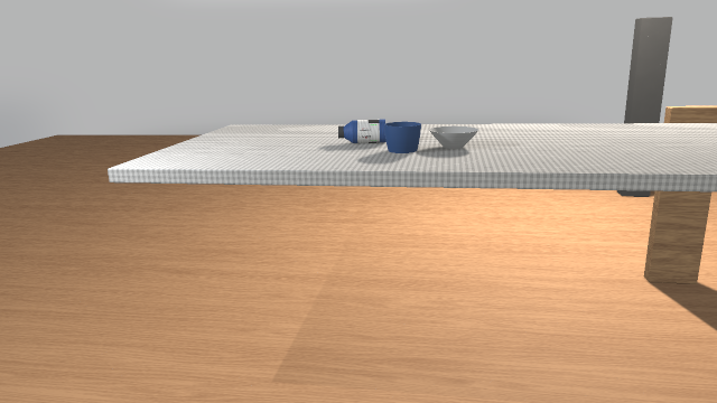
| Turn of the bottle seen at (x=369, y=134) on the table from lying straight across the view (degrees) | 0 |
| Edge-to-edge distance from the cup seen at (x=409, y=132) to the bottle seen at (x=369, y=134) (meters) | 0.051 |
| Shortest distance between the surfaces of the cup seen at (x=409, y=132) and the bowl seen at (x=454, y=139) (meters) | 0.025 |
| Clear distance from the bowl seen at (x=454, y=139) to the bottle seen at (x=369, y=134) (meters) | 0.105 |
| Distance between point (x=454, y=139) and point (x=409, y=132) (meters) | 0.103 |
